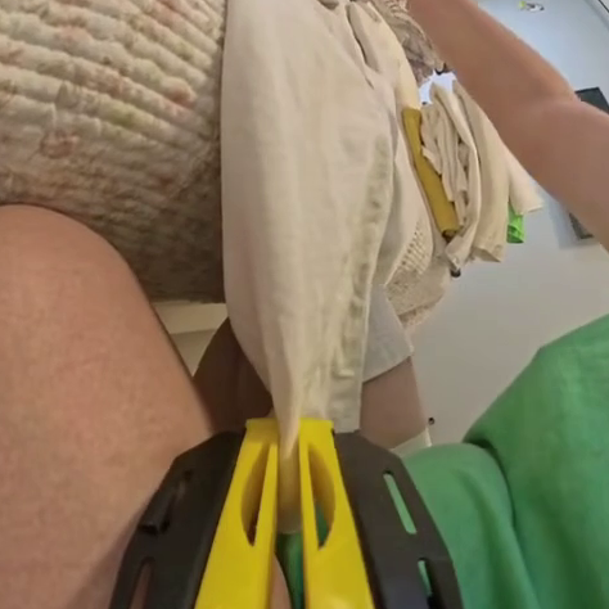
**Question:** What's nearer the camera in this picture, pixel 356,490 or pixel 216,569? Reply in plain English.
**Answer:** Between pixel 356,490 and pixel 216,569, the one more in the foreground is pixel 216,569.

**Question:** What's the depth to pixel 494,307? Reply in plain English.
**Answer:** Looking through the camera, pixel 494,307 is about 83.5 in away.

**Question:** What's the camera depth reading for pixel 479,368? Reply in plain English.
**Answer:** Looking through the camera, pixel 479,368 is about 83.5 in away.

